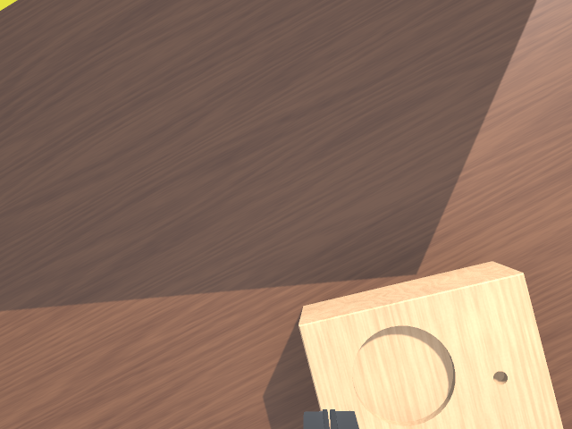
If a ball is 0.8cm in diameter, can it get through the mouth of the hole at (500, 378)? No.
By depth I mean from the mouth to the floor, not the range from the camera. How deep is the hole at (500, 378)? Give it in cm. 0.3
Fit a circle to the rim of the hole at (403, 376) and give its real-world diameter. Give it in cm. 3.9
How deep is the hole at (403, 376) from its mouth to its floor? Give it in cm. 0.4
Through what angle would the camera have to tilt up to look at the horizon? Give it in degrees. 84
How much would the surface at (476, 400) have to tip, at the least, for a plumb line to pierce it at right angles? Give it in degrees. 0
